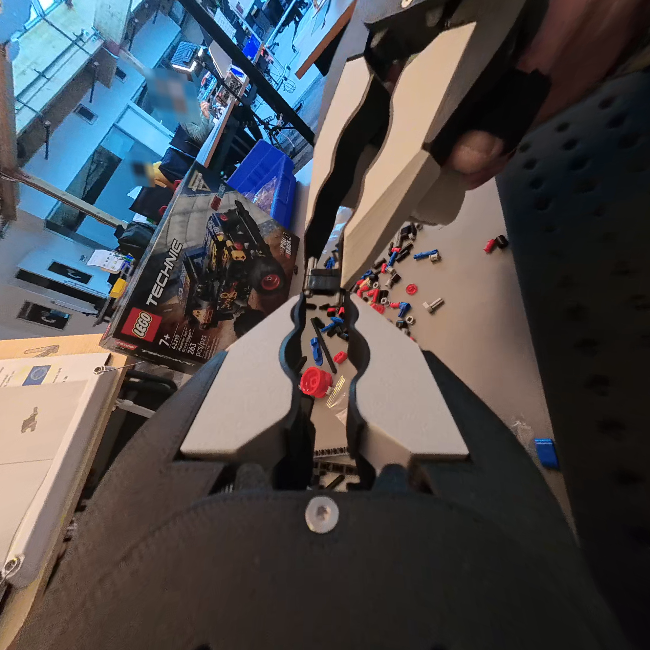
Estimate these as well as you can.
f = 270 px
Looking at this photo, what's the depth of point (333, 396)?
=> around 288 millimetres
depth from camera for point (311, 284)
=> around 142 millimetres
Point (259, 171) is less than 890 millimetres from camera, true?
=> yes
From the camera's viewpoint, is point (560, 106) closer in than point (249, 488)?
=> no
In terms of distance to the camera, which is greater: point (551, 98) or point (362, 348)?
=> point (551, 98)
How far is it from point (362, 348) over to point (311, 284)?
=> around 58 millimetres
